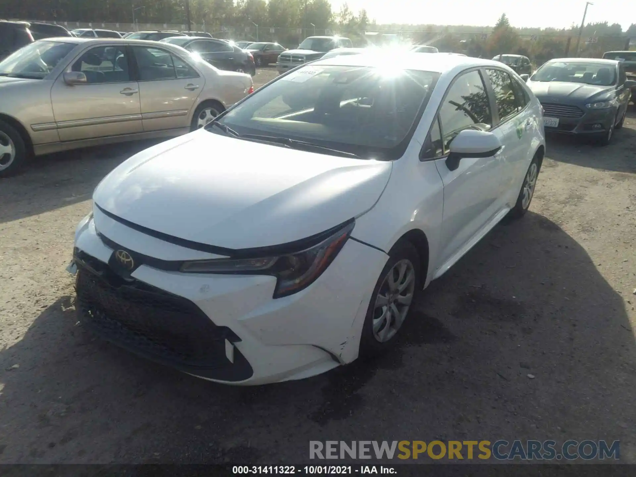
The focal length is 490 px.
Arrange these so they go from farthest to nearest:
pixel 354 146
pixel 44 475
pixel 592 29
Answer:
pixel 592 29
pixel 354 146
pixel 44 475

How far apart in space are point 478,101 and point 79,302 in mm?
3216

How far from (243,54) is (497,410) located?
18.4 meters

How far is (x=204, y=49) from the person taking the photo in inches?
702

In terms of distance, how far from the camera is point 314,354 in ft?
8.00

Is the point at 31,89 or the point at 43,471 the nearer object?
the point at 43,471

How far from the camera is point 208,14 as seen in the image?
64.9 meters

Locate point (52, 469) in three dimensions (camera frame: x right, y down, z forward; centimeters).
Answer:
(-118, 103, 219)

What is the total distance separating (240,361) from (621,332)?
275 cm

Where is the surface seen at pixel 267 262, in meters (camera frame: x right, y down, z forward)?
(-0.23, 0.11, 2.25)

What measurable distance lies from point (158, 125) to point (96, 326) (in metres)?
5.20

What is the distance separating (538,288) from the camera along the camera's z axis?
405cm

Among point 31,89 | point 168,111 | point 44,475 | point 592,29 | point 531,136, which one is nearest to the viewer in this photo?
point 44,475

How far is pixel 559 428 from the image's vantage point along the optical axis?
257cm

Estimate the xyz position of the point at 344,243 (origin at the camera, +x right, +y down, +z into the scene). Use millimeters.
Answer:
(130, 25, 2404)

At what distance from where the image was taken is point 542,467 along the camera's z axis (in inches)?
93.3

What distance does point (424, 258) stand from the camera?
3.17 metres

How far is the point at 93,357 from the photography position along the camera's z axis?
288cm

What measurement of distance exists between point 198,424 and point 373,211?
139cm

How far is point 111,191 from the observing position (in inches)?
108

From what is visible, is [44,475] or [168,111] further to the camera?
[168,111]

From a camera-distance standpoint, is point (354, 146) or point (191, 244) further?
point (354, 146)

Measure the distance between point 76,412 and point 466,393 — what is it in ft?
6.84
